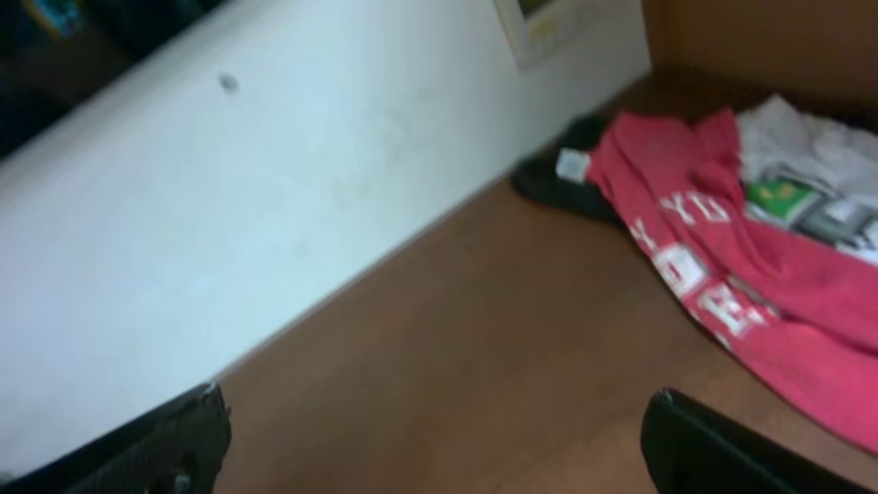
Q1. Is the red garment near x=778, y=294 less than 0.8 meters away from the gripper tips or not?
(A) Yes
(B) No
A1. A

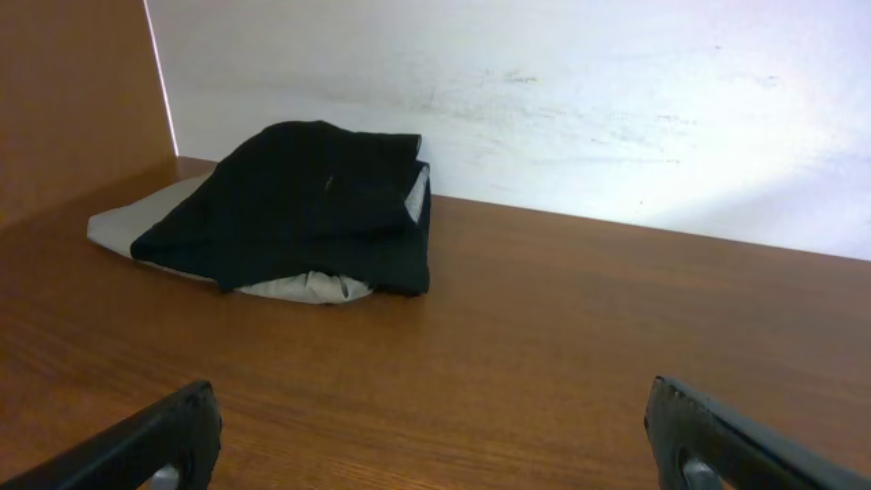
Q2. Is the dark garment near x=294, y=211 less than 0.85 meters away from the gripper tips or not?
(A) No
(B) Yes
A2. B

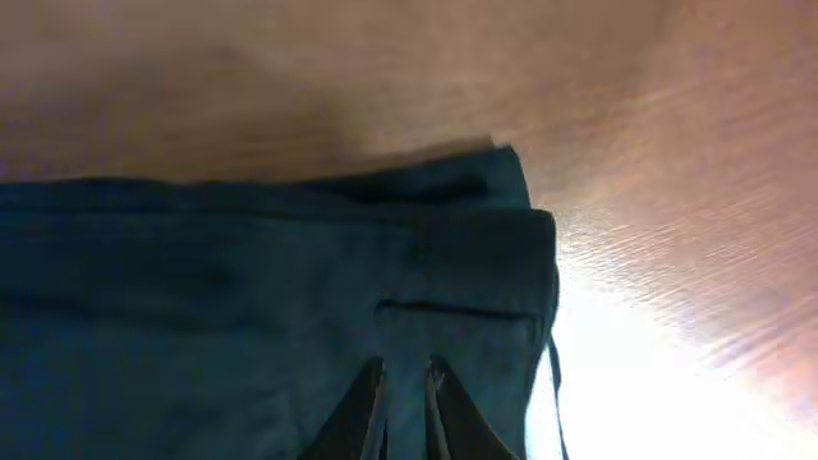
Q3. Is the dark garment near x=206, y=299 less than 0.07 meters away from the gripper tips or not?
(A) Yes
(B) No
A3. B

